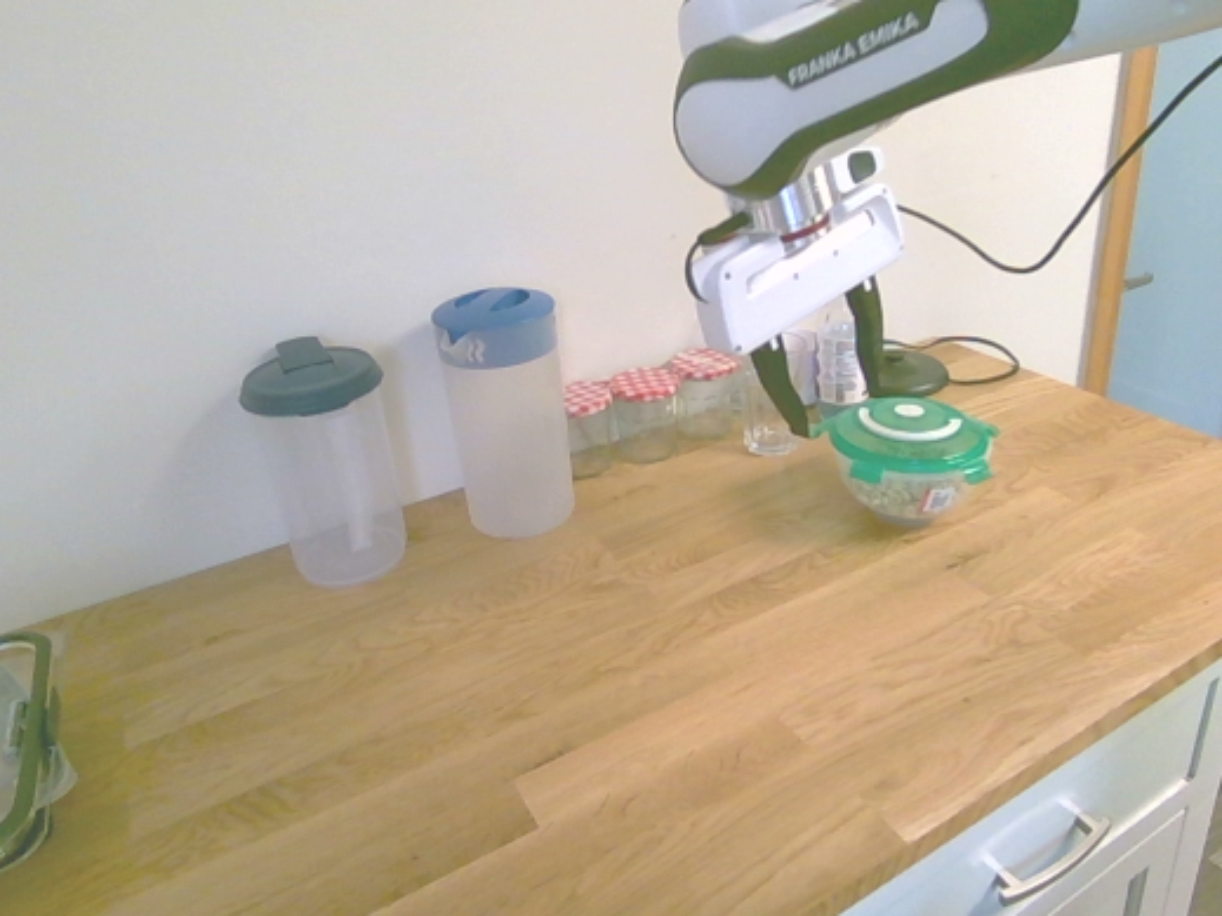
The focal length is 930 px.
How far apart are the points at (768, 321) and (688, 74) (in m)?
0.222
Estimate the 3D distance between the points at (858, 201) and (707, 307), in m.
0.158
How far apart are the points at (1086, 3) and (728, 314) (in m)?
0.338
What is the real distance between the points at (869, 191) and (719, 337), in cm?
17.7
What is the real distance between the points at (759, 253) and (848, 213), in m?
0.098
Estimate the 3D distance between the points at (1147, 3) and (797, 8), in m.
0.248
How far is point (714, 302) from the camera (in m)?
0.705
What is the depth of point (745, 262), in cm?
70.9
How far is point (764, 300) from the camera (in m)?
0.726
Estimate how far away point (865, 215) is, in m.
0.768
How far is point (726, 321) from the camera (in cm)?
71.0
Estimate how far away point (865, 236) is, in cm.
76.9
